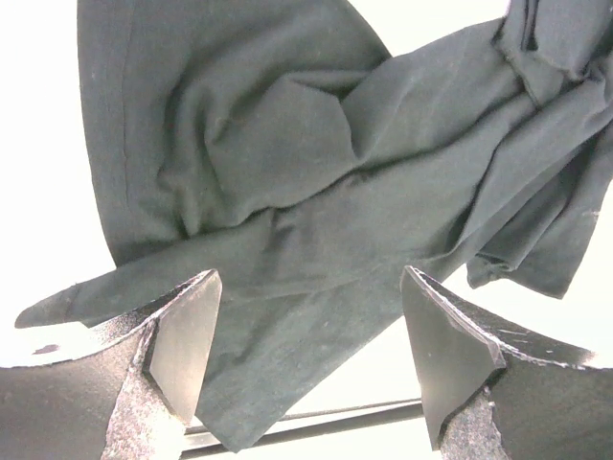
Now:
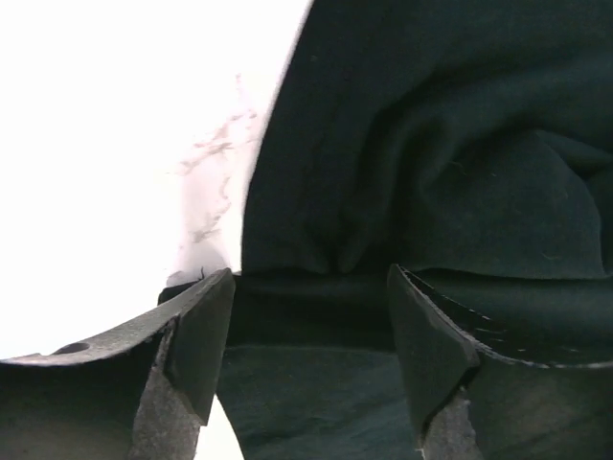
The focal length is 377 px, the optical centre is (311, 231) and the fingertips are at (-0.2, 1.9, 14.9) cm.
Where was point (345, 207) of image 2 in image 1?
[163, 178]
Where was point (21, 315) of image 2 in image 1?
out of view
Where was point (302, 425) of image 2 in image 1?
[217, 364]
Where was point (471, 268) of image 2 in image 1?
[273, 189]
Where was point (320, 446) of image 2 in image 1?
[241, 376]
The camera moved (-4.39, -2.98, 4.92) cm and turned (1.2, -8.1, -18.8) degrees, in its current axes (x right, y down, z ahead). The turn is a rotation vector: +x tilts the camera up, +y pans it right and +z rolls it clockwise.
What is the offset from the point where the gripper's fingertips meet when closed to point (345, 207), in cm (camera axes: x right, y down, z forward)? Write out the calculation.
Same point in image 1: (163, 178)
Lens distortion: small
Without the rotation = (163, 178) rotated by (-1.2, 8.1, 18.8) degrees = (243, 153)
Shift in x = 243 - 345 = -102 px
Pixels from centre = 243 - 311 = -68 px
Depth = (focal length · move right - pixels from centre · move ahead) / shift = (377 · (-4.39) - (-68) · 4.92) / (-102) = (-1655.03 - (-334.56)) / (-102) = -1320.47 / (-102) = 12.9 cm
Right of the camera = (x - centre x) · depth / focal length = (345 - 311) · 12.9 / 377 = 1.2 cm
Down from the camera = (y - centre y) · depth / focal length = (207 - 231) · 12.9 / 377 = -0.8 cm
Offset = (right, down, depth) - fingertips = (1.2, -0.8, 12.9) - (-0.2, 1.9, 14.9) = (1.4, -2.7, -2.0) cm
Between the fingers? no
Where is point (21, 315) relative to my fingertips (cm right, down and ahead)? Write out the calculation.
Same point in image 1: out of view, so can't triangulate
Estimated depth ≈ 14.2 cm
Right of the camera ≈ -11.1 cm
Down from the camera ≈ 3.2 cm
Offset = (right, down, depth) - fingertips = (-11.1, 3.2, 14.2) - (-0.2, 1.9, 14.9) = (-10.9, 1.3, -0.7) cm
Between the fingers? no
